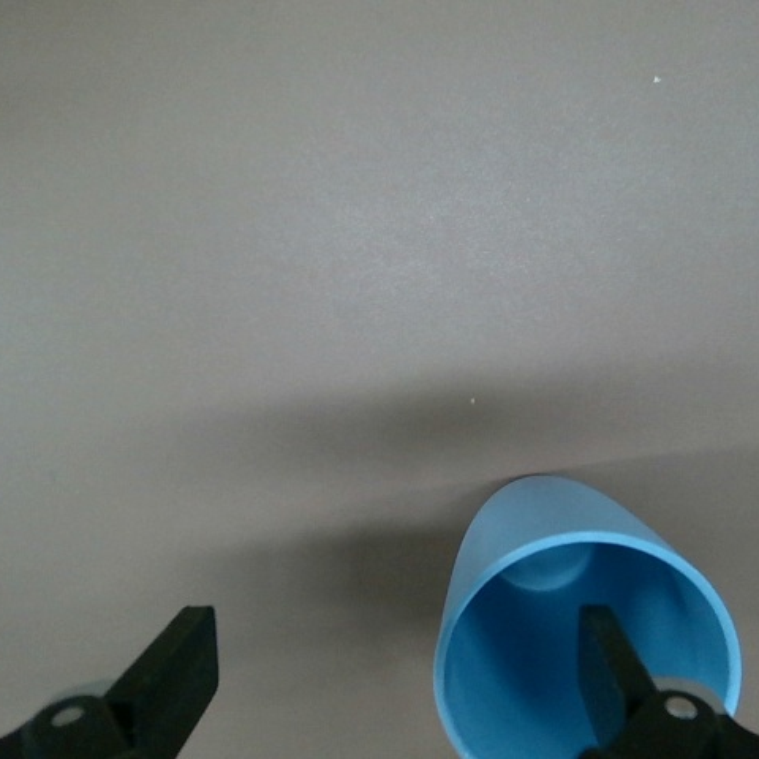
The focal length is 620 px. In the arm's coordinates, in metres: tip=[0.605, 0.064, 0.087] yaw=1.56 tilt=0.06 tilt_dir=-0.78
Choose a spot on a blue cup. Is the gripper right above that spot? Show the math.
Blue cup: at (521, 652)
Going straight down, the gripper lands at: (424, 499)
Offset right in the image ≈ 0.039 m
Offset up in the image ≈ -0.050 m
Image right, in the arm's axes = (cos(yaw), sin(yaw)) = (cos(1.56), sin(1.56)) = (0.011, 1.000)
Image up, in the arm's axes = (-sin(yaw), cos(yaw)) = (-1.000, 0.011)
Move = offset right * image right + offset up * image up = 0.039 * (0.011, 1.000) + (-0.050) * (-1.000, 0.011) = (0.050, 0.038) m
Goal = tip + move = (0.605, 0.064) + (0.050, 0.038) = (0.655, 0.102) m
Distance to move = sqrt(0.050^2 + 0.038^2) = 0.063 m
Lined up (within 0.02 m)? 0.063 >= 0.02, so no
